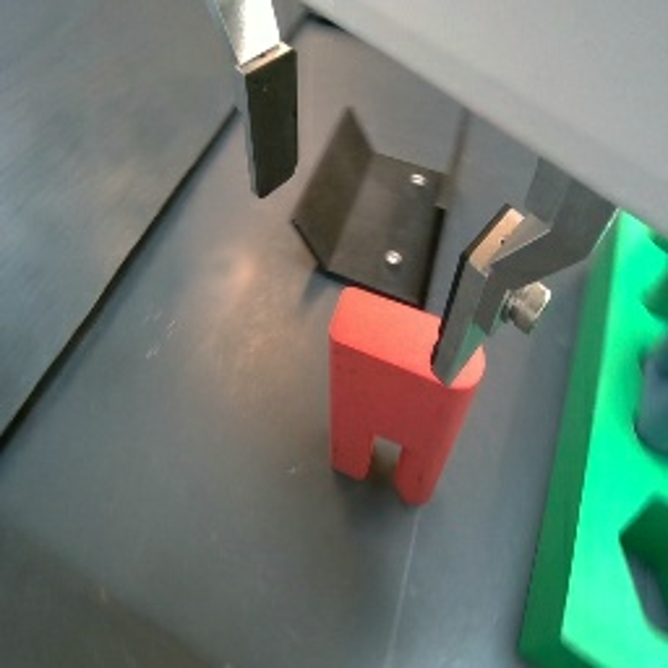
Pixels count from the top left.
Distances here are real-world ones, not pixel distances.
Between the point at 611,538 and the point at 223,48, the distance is 44 centimeters.
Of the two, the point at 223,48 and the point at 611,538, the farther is the point at 223,48.
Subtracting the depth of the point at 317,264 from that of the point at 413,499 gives -9 centimeters.
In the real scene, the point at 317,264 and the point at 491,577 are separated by 20 centimeters, point to point.
